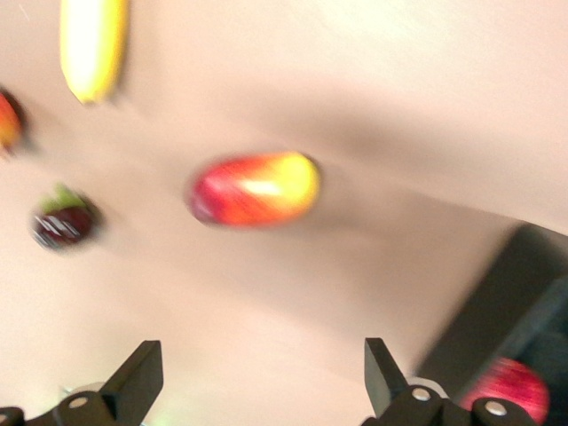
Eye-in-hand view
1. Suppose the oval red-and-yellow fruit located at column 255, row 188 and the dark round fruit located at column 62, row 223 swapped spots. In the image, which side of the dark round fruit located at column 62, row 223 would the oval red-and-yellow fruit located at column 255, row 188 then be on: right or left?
Left.
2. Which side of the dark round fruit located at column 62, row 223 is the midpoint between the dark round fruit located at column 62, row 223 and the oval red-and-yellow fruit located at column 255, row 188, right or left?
Right.
